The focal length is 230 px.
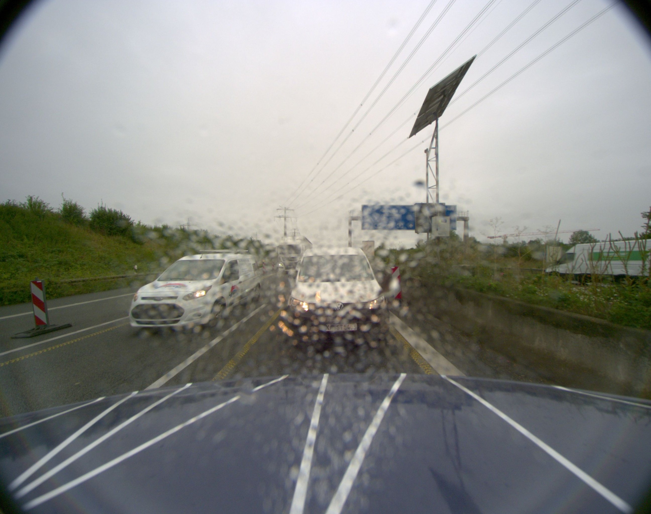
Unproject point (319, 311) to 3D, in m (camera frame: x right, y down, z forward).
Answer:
(-0.11, 0.80, 3.56)

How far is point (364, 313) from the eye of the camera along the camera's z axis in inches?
139

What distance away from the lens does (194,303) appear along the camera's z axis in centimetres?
501

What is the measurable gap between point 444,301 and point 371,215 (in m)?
34.8

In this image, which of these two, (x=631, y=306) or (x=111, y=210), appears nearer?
(x=631, y=306)

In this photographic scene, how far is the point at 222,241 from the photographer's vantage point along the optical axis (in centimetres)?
4760

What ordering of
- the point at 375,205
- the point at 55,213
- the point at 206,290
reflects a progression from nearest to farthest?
the point at 206,290
the point at 55,213
the point at 375,205

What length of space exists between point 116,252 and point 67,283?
42.8 ft

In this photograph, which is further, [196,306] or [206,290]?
[206,290]

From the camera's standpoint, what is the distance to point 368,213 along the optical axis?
127 feet

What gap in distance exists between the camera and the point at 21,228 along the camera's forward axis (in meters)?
16.3

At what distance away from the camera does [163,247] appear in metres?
29.7

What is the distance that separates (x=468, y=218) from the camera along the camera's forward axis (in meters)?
39.0

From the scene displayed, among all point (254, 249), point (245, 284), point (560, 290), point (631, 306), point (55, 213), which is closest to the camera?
point (631, 306)

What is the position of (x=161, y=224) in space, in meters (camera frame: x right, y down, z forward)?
(-26.19, -5.51, 36.31)

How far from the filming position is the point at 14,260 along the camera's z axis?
1340 centimetres

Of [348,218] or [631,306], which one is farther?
[348,218]

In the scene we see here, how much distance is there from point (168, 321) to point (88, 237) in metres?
25.1

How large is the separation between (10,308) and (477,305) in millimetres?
15734

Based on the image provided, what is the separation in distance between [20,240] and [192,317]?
21204 millimetres

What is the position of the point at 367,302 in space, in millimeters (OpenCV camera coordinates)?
(673, 707, 3785)

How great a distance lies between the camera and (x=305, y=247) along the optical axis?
23012 mm

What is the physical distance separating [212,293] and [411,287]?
5773mm
